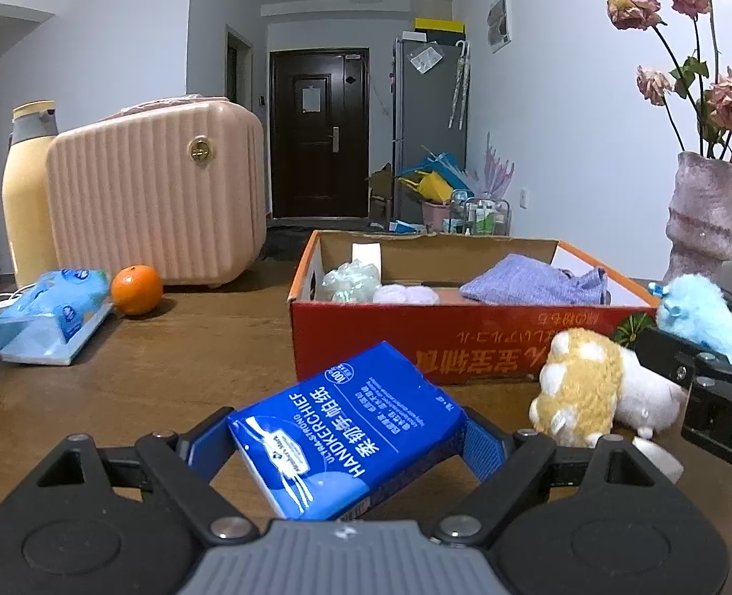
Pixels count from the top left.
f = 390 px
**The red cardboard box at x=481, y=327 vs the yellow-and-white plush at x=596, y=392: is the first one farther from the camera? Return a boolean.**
True

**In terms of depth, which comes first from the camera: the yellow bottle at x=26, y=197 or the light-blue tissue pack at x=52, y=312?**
the light-blue tissue pack

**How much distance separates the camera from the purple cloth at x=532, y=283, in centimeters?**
Around 34.1cm.

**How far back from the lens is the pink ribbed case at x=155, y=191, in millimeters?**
Roughly 418mm from the viewpoint.

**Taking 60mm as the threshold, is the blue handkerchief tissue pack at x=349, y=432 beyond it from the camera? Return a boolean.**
True

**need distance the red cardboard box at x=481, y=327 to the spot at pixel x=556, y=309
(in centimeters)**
Looks like 6.2cm.

